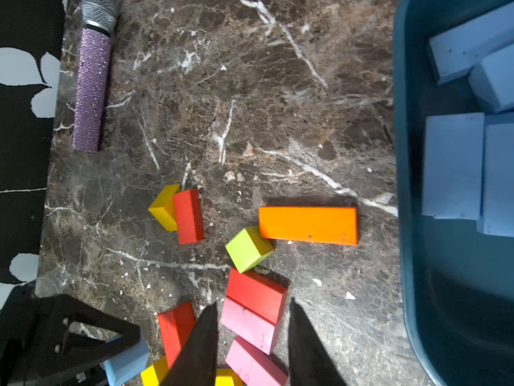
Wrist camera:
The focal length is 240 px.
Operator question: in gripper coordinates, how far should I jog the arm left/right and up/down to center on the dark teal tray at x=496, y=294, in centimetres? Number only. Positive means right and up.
[+16.3, -4.4]

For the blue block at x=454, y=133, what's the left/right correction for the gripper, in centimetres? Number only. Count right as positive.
+12.6

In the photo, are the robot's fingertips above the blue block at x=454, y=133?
no

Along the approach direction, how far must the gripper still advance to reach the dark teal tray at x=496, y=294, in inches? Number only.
1.8

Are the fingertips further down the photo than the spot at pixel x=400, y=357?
no

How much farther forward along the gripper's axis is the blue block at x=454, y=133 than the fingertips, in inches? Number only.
3.2

